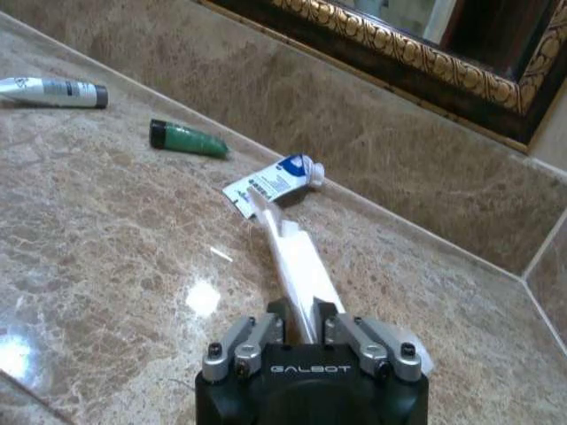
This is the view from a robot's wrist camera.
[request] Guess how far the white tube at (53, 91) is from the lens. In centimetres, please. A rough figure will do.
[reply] 35 centimetres
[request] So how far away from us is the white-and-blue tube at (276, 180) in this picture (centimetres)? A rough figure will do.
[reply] 36 centimetres
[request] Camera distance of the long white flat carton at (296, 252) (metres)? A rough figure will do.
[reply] 0.25 metres
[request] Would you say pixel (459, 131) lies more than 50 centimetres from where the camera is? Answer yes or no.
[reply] no
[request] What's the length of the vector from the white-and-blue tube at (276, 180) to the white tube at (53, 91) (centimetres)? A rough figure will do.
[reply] 28 centimetres
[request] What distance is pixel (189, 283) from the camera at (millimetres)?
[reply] 225 millimetres
